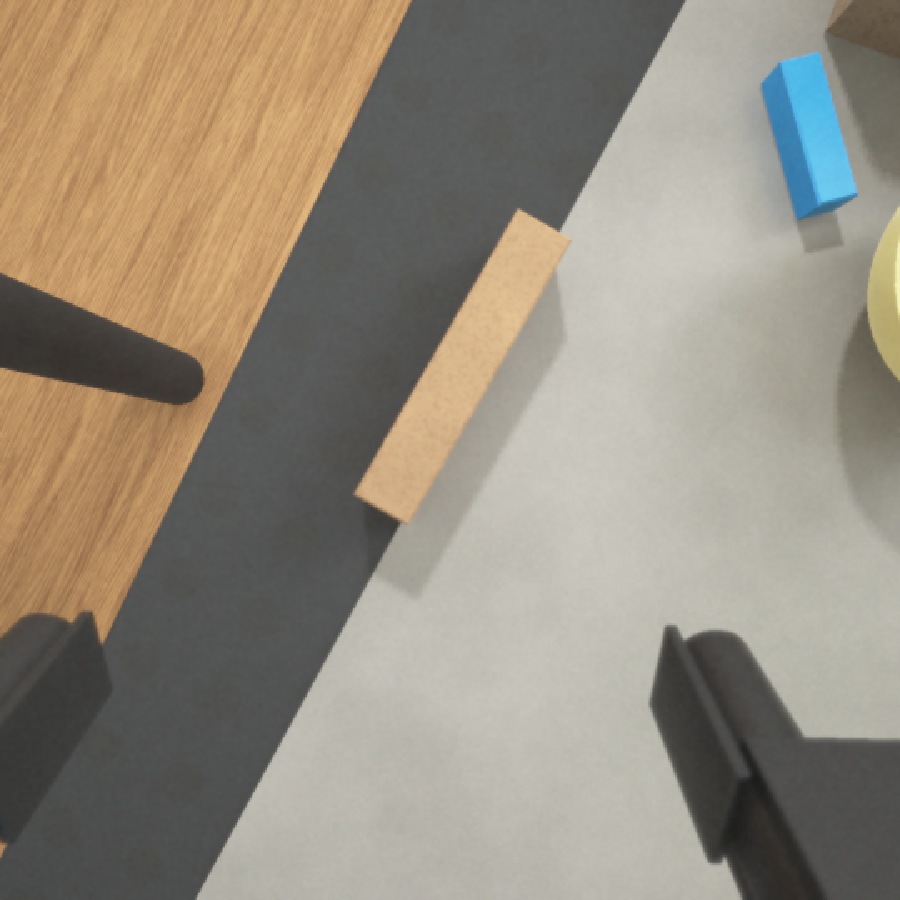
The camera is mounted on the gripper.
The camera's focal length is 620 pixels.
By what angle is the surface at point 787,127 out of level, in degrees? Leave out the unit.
90

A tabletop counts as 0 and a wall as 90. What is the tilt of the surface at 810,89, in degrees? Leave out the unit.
0

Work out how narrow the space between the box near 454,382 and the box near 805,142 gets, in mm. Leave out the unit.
88

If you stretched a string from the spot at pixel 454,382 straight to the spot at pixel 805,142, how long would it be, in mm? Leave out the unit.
147

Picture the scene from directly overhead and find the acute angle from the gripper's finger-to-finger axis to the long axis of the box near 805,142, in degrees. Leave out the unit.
74

